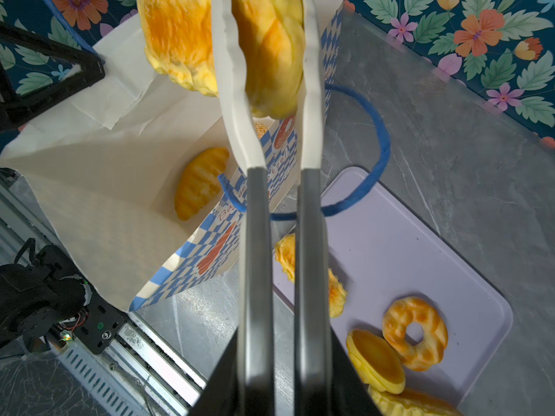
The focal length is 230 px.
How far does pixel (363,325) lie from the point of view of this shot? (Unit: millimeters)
About 407 mm from the camera.
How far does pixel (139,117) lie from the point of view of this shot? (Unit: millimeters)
About 252 mm from the camera.
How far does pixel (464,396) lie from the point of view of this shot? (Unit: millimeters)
About 388 mm from the camera.
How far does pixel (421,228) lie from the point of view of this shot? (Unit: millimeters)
About 428 mm from the camera.
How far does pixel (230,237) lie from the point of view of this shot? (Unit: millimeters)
About 256 mm from the camera.
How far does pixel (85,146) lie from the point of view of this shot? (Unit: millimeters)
About 216 mm from the camera.
